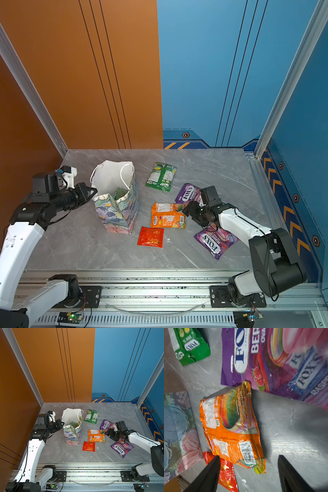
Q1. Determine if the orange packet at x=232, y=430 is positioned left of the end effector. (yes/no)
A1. Yes.

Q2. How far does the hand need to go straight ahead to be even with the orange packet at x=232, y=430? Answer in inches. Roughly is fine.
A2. 2 inches.

